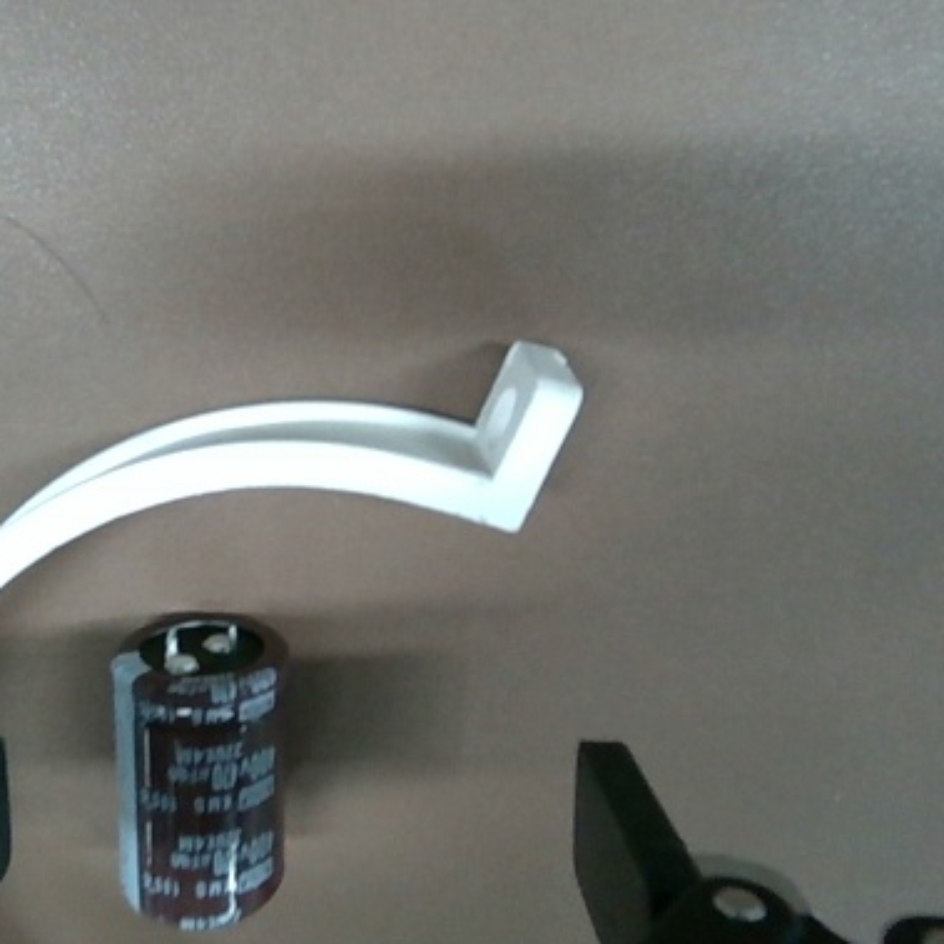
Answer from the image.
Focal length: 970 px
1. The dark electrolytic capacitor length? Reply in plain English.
Probably 53 mm.
